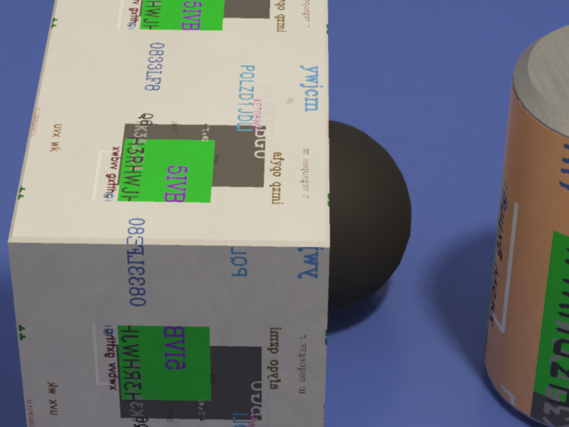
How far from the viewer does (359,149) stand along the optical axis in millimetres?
636

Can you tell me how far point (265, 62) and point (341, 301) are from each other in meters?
0.238

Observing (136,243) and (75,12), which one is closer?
(136,243)

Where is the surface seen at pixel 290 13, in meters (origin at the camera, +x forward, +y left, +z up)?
(0.427, -0.001, 0.044)

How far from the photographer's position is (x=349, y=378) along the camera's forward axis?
2.108 feet

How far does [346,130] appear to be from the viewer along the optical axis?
0.643 meters

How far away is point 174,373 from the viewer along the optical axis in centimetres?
38.6

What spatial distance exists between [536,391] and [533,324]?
27 mm

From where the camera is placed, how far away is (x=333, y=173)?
2.055 ft

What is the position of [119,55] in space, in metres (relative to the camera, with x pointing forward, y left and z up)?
(0.413, 0.035, 0.034)

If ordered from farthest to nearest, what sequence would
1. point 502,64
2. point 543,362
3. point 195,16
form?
point 502,64 > point 543,362 > point 195,16

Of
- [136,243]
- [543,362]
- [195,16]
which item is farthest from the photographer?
[543,362]

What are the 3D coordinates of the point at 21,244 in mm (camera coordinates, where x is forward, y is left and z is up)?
(366, 50, -6)

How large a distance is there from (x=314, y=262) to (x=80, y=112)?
64mm

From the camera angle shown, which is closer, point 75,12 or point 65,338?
point 65,338

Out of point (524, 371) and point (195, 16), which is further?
point (524, 371)

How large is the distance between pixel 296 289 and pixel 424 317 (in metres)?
0.299

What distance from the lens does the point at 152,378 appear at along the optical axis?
0.387 metres

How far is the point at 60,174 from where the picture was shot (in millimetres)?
381

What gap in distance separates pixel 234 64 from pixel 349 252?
0.731 feet

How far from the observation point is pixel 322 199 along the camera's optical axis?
37.5cm

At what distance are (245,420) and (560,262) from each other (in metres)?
0.207

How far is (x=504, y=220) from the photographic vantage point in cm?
59.6
